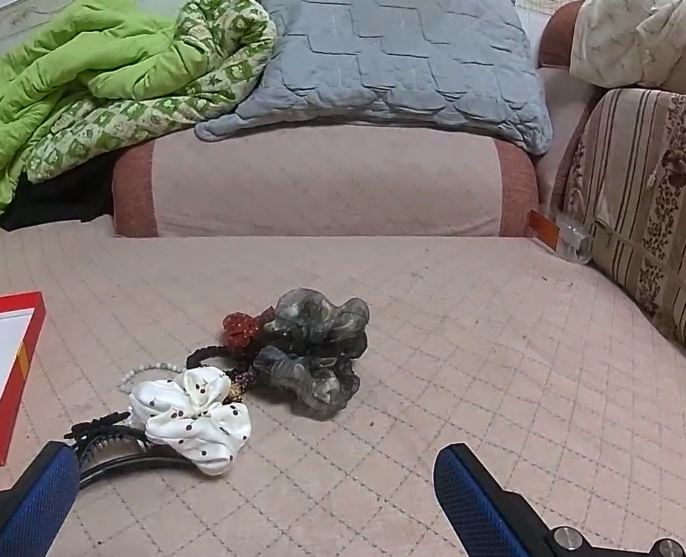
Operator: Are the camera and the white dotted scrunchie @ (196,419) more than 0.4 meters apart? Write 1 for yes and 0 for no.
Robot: 0
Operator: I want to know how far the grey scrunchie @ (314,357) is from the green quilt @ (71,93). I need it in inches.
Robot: It comes to 30.9 inches.
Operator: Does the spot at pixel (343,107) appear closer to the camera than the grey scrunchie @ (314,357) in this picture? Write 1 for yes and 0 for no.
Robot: 0
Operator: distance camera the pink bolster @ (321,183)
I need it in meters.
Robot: Close to 0.718 meters.
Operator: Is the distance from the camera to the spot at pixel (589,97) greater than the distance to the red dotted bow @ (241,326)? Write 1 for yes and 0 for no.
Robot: 1
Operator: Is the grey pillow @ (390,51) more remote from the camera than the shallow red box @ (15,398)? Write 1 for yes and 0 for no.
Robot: 1
